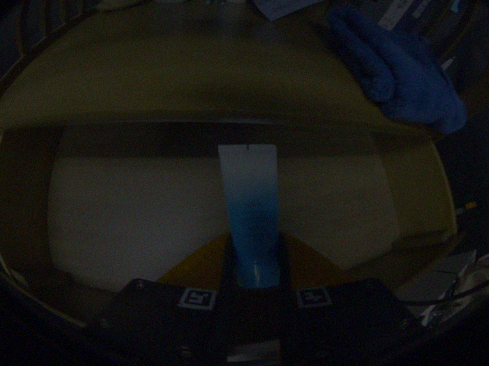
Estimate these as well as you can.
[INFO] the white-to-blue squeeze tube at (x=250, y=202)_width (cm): 3.3
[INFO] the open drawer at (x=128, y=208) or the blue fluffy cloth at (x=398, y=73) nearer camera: blue fluffy cloth
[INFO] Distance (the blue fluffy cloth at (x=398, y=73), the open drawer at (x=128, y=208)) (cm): 28.8
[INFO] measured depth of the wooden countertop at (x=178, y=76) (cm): 12.8
